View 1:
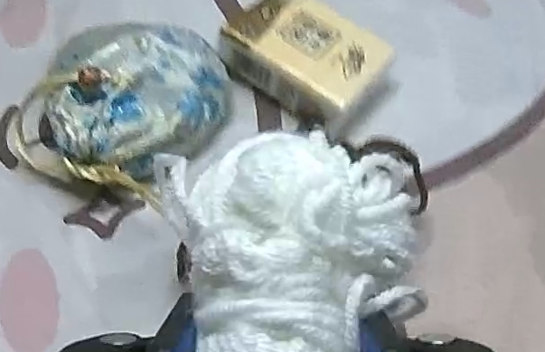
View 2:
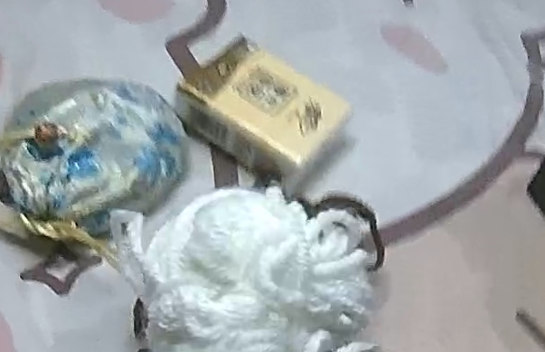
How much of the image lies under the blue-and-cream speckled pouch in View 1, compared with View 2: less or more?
more

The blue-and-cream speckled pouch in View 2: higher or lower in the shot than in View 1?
lower

